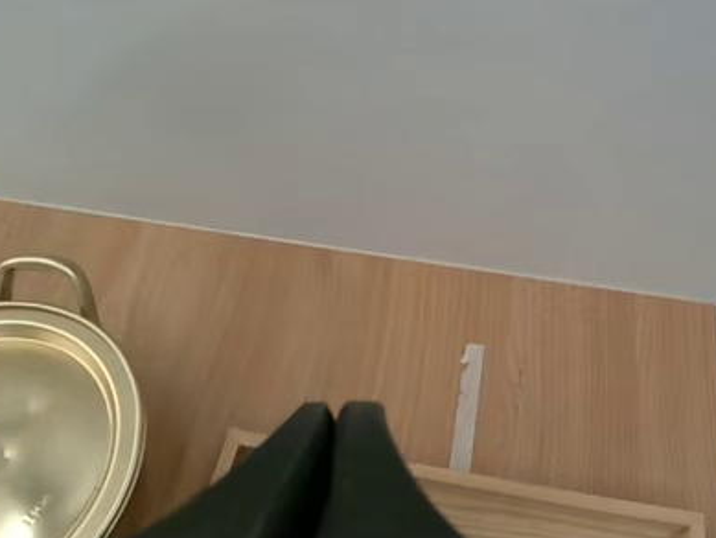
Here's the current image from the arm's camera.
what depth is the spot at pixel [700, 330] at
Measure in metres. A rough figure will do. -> 0.45 m
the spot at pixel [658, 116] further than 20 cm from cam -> yep
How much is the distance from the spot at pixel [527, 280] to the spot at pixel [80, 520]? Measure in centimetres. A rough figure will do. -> 30 cm
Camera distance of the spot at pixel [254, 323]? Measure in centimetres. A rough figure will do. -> 48 cm
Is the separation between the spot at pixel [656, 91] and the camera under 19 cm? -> nope
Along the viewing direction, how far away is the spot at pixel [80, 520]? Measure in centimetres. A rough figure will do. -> 34 cm
